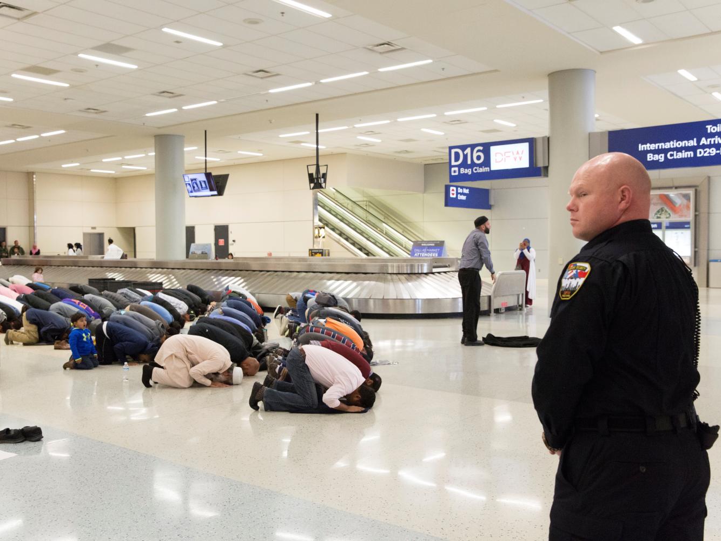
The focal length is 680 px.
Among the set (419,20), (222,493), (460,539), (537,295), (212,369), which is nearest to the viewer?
(460,539)

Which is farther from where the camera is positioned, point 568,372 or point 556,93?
point 556,93

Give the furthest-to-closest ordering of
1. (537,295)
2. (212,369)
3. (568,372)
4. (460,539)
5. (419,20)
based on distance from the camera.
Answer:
(537,295), (419,20), (212,369), (460,539), (568,372)

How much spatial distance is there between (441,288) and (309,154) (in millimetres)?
14525

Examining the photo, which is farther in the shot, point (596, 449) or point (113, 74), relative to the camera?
point (113, 74)

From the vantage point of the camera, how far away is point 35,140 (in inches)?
930

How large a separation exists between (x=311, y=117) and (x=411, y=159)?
1194 cm

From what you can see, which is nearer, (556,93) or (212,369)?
(212,369)

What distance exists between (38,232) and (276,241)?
1242cm

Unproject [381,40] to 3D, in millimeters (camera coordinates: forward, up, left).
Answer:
(11950, 4044, -369)

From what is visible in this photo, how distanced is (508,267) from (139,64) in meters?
19.9

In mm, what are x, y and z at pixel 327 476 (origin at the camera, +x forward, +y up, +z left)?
(4601, -1395, 224)

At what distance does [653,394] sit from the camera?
201 centimetres

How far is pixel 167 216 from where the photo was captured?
2150 centimetres

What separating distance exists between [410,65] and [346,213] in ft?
60.3

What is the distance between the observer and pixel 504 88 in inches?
623

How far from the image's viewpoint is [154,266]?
22.0 metres

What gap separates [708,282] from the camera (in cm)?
2411

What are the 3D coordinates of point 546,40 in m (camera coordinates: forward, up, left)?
(11.77, 3.95, -3.19)

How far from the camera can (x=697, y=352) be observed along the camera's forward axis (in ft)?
7.36

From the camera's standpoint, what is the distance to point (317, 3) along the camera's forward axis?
1006cm

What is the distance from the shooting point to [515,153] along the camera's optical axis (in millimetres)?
14574

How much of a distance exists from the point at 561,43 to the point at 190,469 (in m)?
10.2
